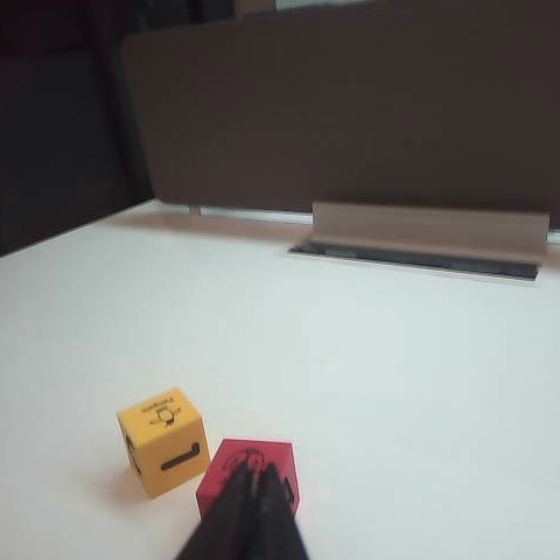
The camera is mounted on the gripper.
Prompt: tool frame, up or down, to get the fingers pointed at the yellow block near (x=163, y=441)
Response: down

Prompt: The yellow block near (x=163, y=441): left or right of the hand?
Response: left

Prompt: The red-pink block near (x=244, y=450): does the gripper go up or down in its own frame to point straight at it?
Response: down

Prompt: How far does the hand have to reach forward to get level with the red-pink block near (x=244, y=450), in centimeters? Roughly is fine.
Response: 18

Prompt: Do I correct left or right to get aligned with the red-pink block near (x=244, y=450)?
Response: left

